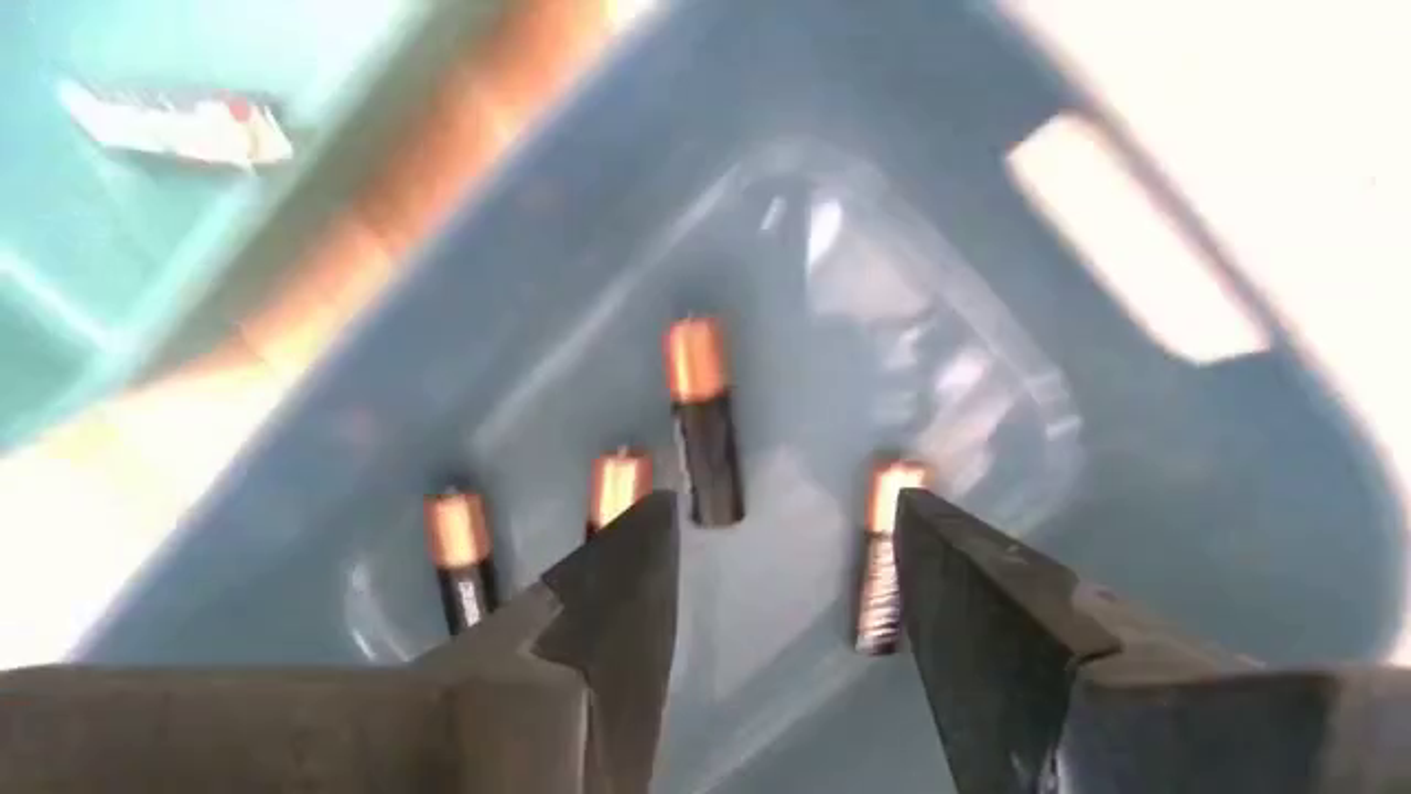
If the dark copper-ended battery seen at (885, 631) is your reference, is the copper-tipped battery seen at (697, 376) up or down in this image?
up

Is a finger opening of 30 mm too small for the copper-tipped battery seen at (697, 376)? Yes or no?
No

